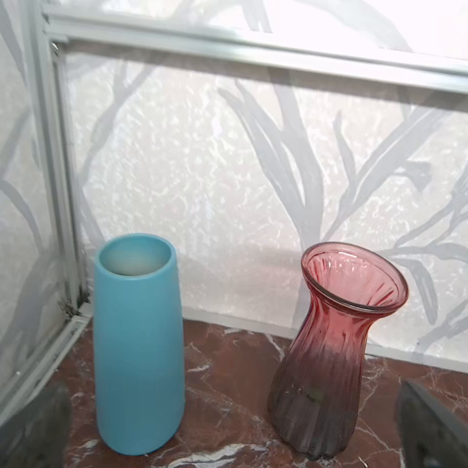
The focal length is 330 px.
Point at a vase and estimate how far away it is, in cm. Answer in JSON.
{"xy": [327, 348], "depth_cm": 32.3}
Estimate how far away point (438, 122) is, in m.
0.415
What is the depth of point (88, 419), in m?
0.386
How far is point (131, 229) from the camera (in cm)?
53.3
